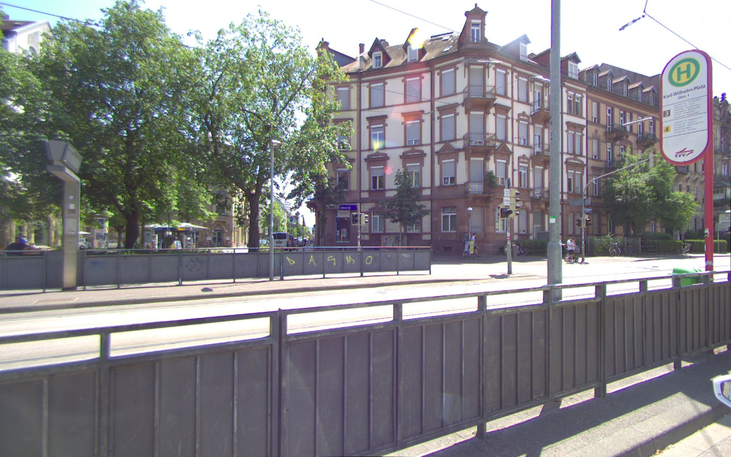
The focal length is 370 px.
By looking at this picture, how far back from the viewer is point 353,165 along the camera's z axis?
34351 millimetres

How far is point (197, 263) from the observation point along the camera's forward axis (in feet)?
34.7

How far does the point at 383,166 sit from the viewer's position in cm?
3353

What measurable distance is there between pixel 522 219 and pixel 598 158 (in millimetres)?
13078

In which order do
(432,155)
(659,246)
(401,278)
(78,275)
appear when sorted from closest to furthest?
(78,275), (401,278), (432,155), (659,246)

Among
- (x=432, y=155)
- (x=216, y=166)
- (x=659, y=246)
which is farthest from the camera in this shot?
(x=659, y=246)

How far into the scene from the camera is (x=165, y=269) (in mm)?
10194

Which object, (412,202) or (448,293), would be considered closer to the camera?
(448,293)

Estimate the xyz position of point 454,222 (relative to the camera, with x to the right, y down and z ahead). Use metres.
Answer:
(7.01, -0.65, 30.48)

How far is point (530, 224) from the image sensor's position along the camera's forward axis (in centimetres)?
3310

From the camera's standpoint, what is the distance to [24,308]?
286 inches

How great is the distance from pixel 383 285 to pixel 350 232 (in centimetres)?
2333

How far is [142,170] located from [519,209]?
92.8 ft

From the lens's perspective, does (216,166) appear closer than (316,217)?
Yes

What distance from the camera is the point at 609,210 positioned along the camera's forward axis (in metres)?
36.3

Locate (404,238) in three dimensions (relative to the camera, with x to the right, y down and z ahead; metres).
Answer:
(3.13, 0.58, 32.43)

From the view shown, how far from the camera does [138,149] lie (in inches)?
606

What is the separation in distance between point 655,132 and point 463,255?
22123 mm

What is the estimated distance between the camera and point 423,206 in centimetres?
3220

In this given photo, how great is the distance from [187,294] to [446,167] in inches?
1010

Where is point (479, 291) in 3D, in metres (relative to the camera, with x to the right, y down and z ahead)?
(2.91, 1.53, 9.85)

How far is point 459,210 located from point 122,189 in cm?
2284

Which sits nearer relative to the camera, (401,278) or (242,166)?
(401,278)
